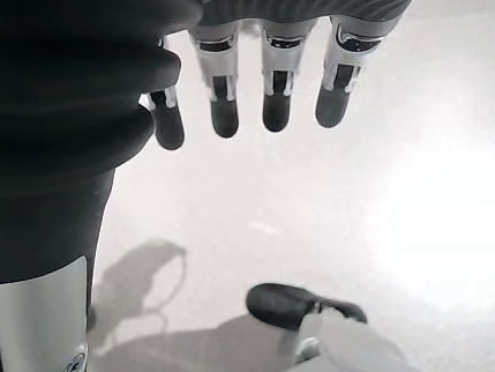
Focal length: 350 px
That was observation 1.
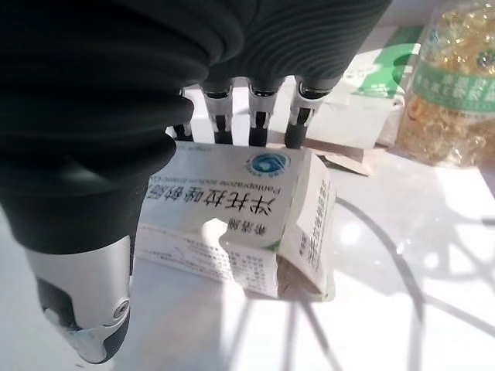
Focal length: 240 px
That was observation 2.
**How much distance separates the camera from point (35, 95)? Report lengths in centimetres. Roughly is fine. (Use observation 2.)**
Approximately 3 centimetres.

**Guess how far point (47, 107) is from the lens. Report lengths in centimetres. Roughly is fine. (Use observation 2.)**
Approximately 3 centimetres.

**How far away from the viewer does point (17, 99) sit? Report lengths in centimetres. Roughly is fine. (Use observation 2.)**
Approximately 3 centimetres.

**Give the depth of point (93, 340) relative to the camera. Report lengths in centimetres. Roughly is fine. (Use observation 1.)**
Approximately 66 centimetres.

